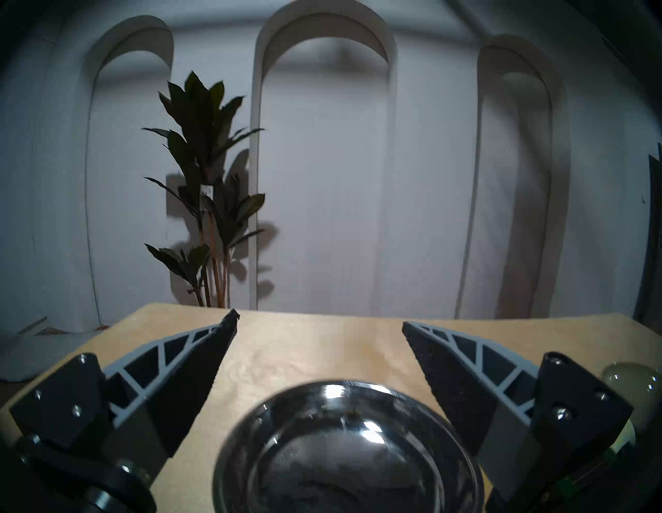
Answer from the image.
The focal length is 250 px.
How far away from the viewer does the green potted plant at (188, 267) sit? 118.3 cm or so.
